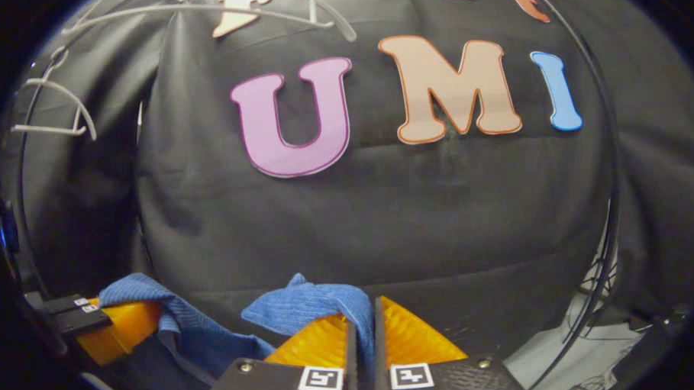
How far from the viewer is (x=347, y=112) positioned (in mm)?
488

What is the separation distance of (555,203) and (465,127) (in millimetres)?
341

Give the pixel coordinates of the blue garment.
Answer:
(306, 304)

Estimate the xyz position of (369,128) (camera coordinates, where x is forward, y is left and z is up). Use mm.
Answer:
(487, -44, 156)

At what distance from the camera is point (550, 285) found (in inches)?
18.90

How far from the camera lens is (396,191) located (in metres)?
0.489

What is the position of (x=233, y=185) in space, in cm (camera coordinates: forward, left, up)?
(50.4, 25.5, 2.4)

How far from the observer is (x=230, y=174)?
1.658 feet

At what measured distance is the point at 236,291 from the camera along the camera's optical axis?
487 mm

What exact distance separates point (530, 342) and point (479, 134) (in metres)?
1.298

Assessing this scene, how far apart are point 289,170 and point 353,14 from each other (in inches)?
19.26

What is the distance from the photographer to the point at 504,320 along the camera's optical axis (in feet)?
1.624

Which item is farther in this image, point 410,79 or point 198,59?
point 198,59

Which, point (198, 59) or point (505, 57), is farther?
point (198, 59)

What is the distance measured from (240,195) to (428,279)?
465 millimetres

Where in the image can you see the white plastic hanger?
(215,3)

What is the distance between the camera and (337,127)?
1.618 feet

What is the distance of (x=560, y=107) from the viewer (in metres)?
0.435
